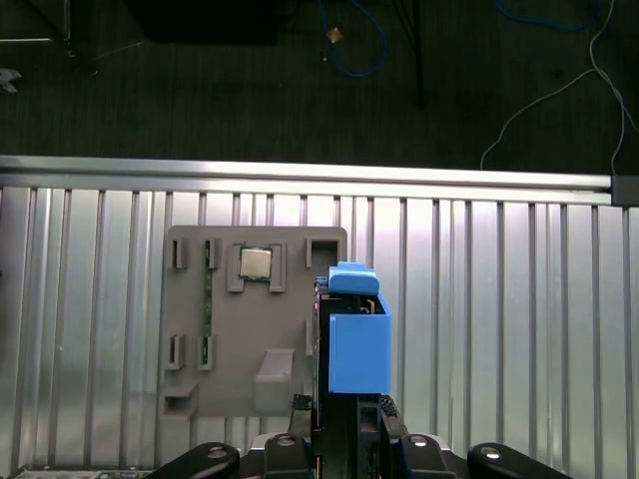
Measured from the camera, the small square chip located at column 256, row 262 is 44 centimeters away.
In this image, the depth of the surface at column 264, row 429 is roughly 45 centimeters.
Checking the surface at column 451, row 190 against the surface at column 423, row 160, the farther from the camera turns out to be the surface at column 423, row 160.
Straight-line distance, the surface at column 571, row 81 to the grey fixture located at column 240, row 339: 147 centimeters.
